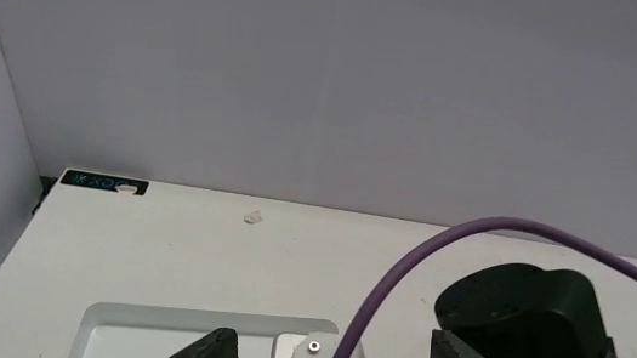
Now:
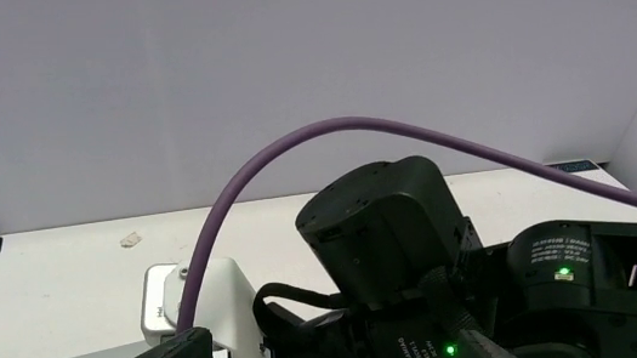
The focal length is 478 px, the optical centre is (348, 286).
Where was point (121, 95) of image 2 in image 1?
[290, 90]
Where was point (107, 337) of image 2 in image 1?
[210, 299]
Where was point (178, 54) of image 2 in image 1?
[352, 68]
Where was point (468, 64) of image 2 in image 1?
[617, 147]
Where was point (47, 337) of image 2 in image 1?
[162, 282]
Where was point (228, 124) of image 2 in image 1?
[372, 140]
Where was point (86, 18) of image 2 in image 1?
[286, 19]
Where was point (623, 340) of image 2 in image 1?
moved
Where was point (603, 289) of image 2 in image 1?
moved
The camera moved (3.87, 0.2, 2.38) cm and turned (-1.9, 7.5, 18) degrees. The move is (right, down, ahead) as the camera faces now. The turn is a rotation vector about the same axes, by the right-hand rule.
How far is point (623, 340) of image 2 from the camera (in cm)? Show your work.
Match in image 1: it moved, so can't triangulate
Depth ≈ 19.8 cm
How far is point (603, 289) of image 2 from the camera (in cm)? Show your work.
Match in image 1: it moved, so can't triangulate
Depth ≈ 20.2 cm
